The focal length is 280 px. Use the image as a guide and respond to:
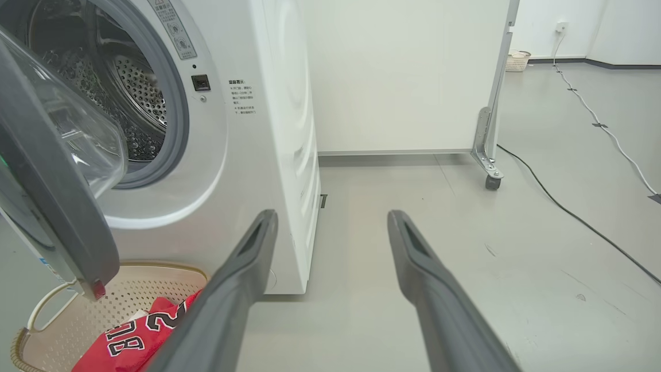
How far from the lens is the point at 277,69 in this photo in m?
0.449

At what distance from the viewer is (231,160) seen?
437 mm

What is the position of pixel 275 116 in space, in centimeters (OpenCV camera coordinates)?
(-7.9, -10.0, 41.7)

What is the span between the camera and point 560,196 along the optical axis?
89.2 cm

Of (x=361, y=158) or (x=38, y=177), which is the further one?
(x=361, y=158)

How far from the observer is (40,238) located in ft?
0.747

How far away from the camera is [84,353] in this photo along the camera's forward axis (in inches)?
16.88

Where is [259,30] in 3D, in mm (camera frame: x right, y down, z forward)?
(-88, -193, 366)

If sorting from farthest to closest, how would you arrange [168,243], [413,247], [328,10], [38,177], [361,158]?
[361,158] → [328,10] → [168,243] → [38,177] → [413,247]

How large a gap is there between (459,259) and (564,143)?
0.935 meters

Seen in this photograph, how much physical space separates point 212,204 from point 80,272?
0.803ft

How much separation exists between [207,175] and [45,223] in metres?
0.261

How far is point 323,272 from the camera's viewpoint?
0.687 meters

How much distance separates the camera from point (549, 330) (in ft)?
1.669

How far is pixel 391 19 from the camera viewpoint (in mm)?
908

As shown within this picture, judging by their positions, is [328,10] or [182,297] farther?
[328,10]

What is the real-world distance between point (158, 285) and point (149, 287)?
24mm

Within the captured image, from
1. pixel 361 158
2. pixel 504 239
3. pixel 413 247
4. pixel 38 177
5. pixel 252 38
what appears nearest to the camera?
pixel 413 247

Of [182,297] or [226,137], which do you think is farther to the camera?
[182,297]

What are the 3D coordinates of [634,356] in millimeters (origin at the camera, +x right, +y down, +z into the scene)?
(538, 298, 449)

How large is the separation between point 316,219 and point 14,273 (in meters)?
0.918

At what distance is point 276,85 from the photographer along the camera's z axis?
16.96 inches

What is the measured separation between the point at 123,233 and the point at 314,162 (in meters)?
0.534
